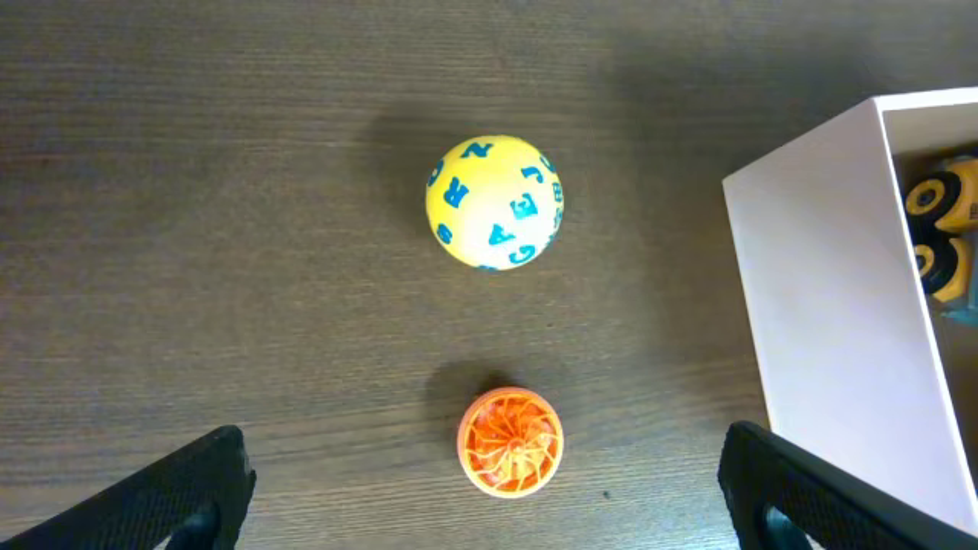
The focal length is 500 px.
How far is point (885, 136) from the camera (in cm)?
20.0
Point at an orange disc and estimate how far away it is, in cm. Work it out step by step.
Position in the image: (511, 433)
Endpoints: (510, 387), (510, 497)
Span in pixels = 497 - 387 = 110 px
Physical span ~ 5.1 cm
Distance from the camera = focal length * physical span / span in pixels = 500 * 5.1 / 110 = 23.2 cm
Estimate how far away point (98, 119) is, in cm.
26.0
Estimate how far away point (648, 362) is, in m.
0.28
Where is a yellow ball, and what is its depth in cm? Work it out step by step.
Position in the image: (494, 182)
Endpoints: (427, 203), (563, 203)
Span in pixels = 563 - 427 = 136 px
Physical span ~ 6.3 cm
Distance from the camera = focal length * physical span / span in pixels = 500 * 6.3 / 136 = 23.2 cm
